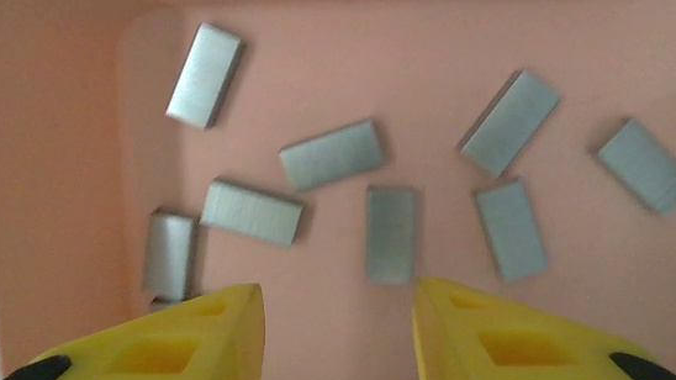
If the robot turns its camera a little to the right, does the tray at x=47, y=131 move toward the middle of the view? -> no
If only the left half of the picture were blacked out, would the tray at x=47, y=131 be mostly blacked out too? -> yes
